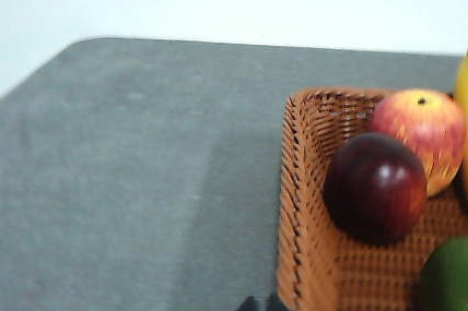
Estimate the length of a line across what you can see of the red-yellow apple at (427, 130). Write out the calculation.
Actual span ≈ 6.8 cm
Endpoints: (394, 93), (459, 167)
Span in pixels = √((459 - 394)² + (167 - 93)²) = 98 px
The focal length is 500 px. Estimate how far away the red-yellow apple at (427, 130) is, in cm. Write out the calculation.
Distance from the camera = focal length × actual span / span in pixels = 500 × 6.8 / 98 = 34.7 cm
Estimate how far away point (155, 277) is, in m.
0.29
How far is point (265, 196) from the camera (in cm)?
37.2
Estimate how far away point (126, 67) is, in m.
0.60
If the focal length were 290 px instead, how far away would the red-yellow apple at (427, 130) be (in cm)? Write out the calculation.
Distance from the camera = focal length × actual span / span in pixels = 290 × 6.8 / 98 = 20.1 cm
